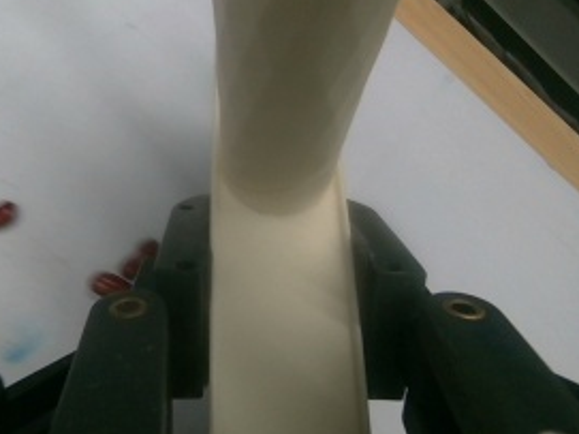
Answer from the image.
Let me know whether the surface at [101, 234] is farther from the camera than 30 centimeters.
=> No.
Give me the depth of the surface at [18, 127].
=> Roughly 15.3 centimeters.
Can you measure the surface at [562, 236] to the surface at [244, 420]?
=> It's about 25.8 centimeters.
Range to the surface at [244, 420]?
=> Looks like 7.4 centimeters.
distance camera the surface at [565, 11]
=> The surface at [565, 11] sits about 137.8 centimeters away.
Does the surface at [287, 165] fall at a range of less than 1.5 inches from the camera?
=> No.
